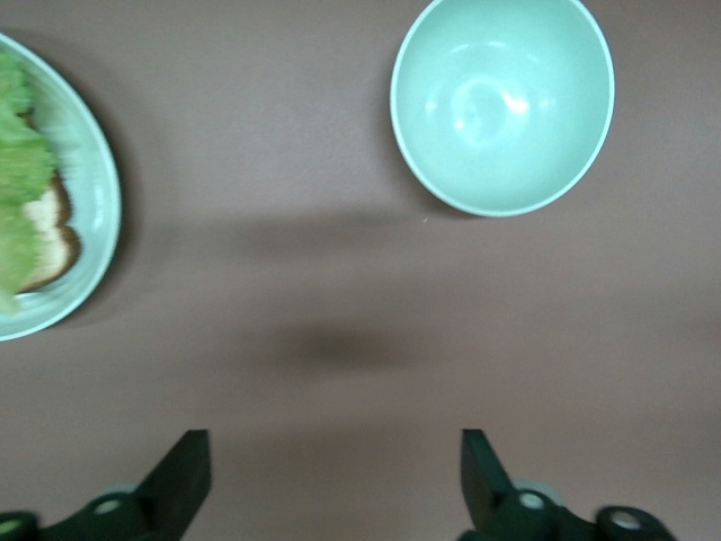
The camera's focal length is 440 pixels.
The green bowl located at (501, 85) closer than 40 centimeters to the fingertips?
Yes.
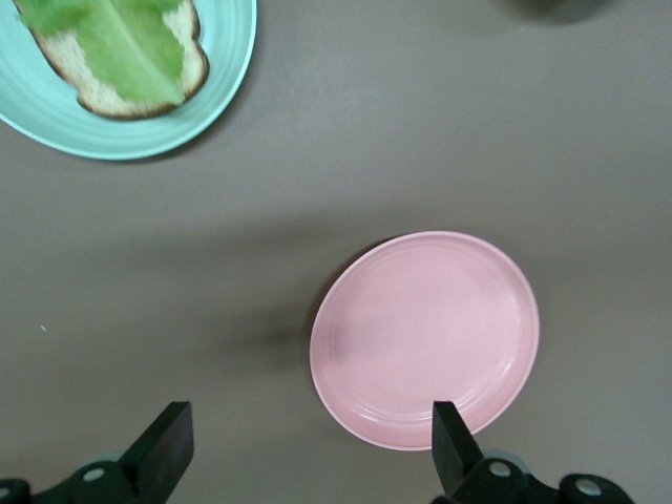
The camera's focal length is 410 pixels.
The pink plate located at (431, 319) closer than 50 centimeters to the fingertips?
Yes.
